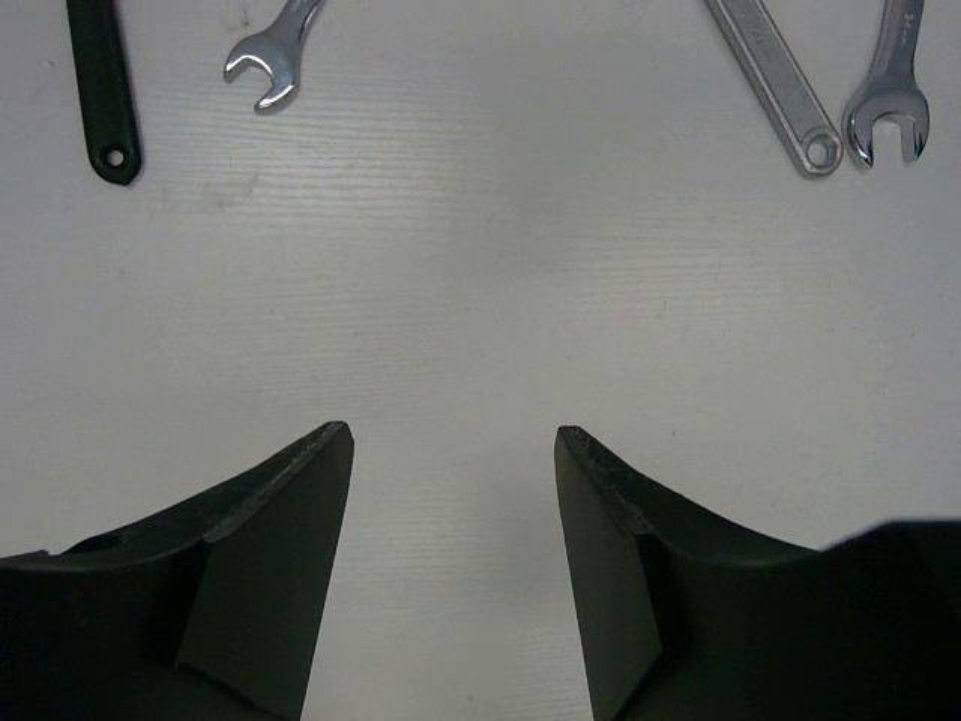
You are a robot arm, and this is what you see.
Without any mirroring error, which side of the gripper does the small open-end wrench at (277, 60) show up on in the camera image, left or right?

left

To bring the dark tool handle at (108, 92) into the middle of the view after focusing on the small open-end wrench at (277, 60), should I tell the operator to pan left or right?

left

